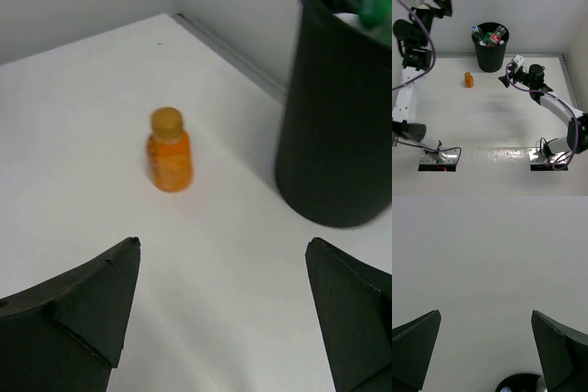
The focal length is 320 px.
<question>Which way is the black round bin at (354, 122) from the gripper, left or right?</question>
<answer>right</answer>
<question>Estimate how much forward motion is left before the fingertips draw even with the black round bin at (354, 122). Measure in m.</question>
<answer>0.163</answer>
